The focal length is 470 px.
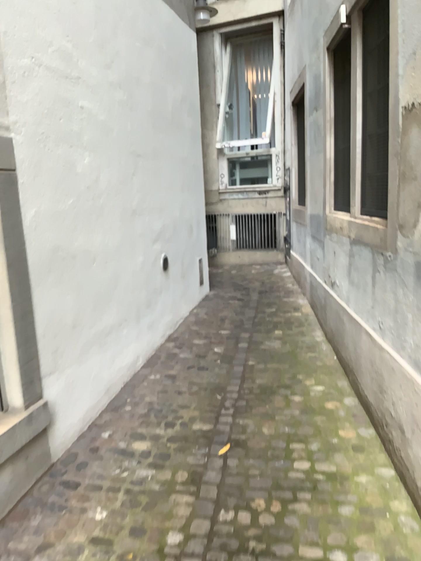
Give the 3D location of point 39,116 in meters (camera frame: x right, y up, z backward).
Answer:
(-0.88, 0.82, -2.44)

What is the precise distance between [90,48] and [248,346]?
251 cm

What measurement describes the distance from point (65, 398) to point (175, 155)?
2743 millimetres

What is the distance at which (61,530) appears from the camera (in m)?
2.06

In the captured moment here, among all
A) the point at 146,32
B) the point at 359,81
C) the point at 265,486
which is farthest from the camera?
the point at 146,32

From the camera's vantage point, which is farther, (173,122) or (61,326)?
(173,122)

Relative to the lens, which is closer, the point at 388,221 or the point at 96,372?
the point at 388,221

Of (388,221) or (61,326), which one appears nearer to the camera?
(388,221)

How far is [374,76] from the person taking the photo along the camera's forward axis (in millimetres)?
2760

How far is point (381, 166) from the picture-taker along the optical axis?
2662mm

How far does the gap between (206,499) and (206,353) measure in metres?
1.74

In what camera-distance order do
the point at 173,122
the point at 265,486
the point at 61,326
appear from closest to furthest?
the point at 265,486 < the point at 61,326 < the point at 173,122

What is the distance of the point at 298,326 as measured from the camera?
4371 millimetres

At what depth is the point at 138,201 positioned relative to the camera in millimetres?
3691

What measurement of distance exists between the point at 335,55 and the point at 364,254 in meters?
1.74

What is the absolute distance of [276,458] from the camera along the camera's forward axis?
2492 mm

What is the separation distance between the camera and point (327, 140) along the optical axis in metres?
3.90

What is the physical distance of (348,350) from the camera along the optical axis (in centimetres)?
322

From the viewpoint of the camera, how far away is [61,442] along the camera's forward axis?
262cm

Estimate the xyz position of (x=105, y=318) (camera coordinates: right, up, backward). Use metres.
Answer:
(-0.70, -0.29, -3.16)

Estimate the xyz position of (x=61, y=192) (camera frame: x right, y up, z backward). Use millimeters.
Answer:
(-827, 455, -2643)

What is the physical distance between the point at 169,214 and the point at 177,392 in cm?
180

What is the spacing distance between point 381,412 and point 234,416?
2.90 feet
